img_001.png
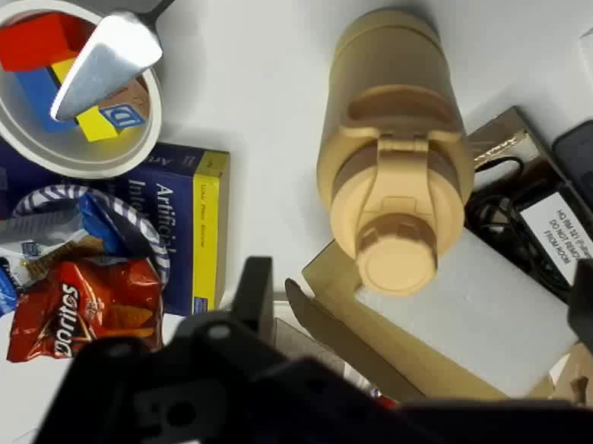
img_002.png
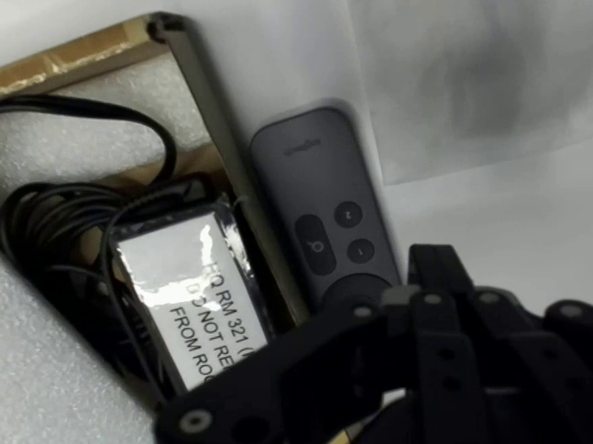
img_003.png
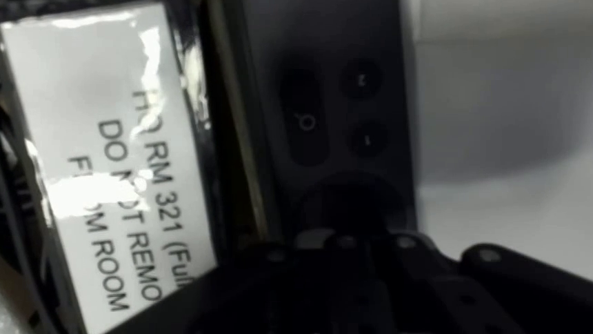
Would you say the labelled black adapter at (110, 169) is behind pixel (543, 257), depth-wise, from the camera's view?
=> No.
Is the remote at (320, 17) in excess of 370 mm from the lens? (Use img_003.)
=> No.
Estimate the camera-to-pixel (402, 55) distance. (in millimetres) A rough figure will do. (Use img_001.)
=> 354 mm.
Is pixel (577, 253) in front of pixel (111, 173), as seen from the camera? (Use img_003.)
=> No.
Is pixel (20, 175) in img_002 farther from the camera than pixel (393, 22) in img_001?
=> No.
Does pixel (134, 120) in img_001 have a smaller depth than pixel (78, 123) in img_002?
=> No.
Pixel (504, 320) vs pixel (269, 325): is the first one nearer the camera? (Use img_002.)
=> Yes.
